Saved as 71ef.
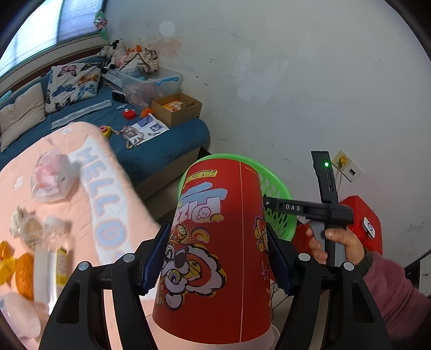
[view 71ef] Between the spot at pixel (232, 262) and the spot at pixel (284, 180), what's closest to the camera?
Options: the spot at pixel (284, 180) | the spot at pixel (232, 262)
the spot at pixel (232, 262)
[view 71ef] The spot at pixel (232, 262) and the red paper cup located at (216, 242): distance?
0.012 m
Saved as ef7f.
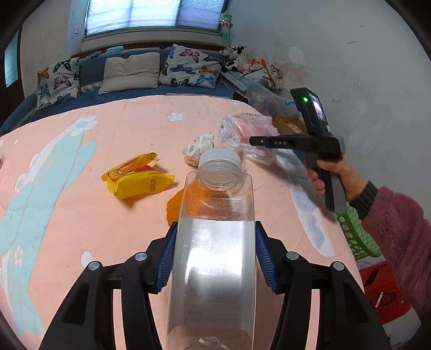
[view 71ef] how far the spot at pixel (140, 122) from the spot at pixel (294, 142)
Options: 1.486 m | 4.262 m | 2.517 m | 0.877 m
0.877 m
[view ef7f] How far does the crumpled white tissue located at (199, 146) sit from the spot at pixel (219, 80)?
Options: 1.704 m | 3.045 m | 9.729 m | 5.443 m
1.704 m
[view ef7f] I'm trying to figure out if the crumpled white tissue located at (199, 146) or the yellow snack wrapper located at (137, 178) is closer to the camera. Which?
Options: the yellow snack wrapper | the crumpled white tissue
the yellow snack wrapper
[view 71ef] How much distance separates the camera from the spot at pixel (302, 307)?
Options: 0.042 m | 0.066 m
0.042 m
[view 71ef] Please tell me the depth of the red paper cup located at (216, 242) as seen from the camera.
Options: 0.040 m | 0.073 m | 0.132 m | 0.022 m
0.073 m
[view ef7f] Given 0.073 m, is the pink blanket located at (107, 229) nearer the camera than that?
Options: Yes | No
No
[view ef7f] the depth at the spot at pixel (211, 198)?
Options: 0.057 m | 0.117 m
0.117 m
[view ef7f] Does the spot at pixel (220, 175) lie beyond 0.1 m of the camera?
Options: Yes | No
Yes
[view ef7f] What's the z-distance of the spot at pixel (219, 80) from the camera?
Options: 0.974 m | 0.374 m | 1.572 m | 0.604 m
1.572 m
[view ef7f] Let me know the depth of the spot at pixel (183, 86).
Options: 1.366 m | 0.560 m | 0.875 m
1.366 m
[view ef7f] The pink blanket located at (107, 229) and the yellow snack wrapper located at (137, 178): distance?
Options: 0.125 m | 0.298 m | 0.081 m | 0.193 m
0.081 m
